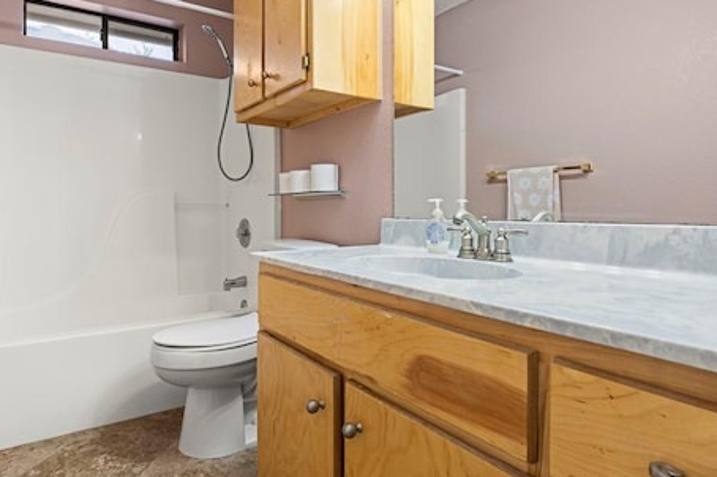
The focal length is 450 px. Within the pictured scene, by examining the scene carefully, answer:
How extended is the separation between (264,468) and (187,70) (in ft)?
7.42

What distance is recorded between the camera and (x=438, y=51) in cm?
148

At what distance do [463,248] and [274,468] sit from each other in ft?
2.64

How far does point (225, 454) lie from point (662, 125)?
1.77 m

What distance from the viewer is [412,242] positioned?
1515mm

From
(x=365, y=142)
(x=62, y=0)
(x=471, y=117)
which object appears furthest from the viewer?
(x=62, y=0)

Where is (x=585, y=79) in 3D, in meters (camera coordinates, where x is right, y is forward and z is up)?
(0.55, 1.14, 0.40)

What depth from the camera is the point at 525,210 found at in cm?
127

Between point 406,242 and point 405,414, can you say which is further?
point 406,242

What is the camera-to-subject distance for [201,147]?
2.58 meters

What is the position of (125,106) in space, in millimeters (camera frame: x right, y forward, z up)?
(-1289, 2328, 729)

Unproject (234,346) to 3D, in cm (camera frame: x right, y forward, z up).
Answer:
(-47, 167, -40)

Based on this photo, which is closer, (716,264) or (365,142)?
(716,264)

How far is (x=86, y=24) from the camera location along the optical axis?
2376 millimetres

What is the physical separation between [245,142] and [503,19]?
1.53 metres

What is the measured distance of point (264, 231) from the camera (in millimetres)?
2285

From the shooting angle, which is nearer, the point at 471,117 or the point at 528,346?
the point at 528,346

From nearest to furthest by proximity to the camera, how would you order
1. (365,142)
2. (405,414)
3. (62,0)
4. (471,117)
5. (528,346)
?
(528,346) → (405,414) → (471,117) → (365,142) → (62,0)

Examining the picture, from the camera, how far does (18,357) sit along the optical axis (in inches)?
70.2

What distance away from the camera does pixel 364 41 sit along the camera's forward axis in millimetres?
1546

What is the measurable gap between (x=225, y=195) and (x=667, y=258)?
2.23 metres

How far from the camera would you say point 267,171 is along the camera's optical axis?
88.0 inches

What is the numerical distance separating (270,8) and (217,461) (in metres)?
1.73
